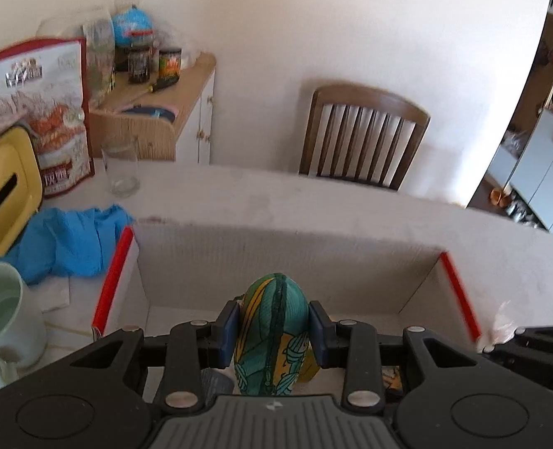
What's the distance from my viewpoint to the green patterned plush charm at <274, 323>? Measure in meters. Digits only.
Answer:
0.125
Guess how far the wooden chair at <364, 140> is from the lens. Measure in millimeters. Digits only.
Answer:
1093
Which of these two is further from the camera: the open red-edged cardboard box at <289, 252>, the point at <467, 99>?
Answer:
point at <467, 99>
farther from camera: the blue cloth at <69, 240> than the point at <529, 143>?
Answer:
no
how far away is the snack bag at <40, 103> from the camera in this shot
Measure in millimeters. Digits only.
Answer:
293
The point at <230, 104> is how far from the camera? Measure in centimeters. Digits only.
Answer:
104.2
